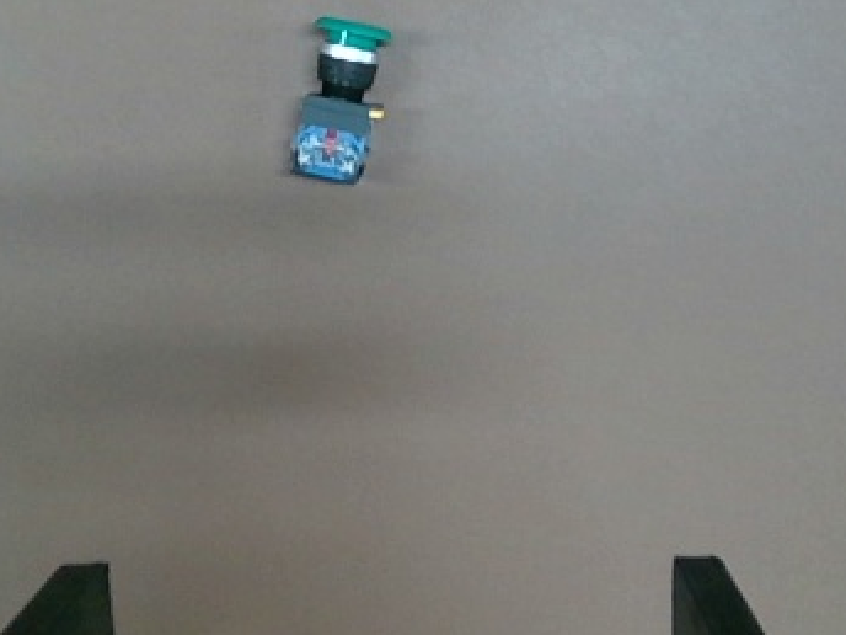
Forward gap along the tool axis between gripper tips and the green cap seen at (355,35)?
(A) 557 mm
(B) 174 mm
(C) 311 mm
(C)
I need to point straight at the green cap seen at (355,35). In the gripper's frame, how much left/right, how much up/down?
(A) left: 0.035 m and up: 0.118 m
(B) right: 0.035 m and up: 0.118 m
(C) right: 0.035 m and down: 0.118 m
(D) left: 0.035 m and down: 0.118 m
(A)
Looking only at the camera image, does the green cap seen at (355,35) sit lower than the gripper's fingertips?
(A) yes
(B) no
(B)
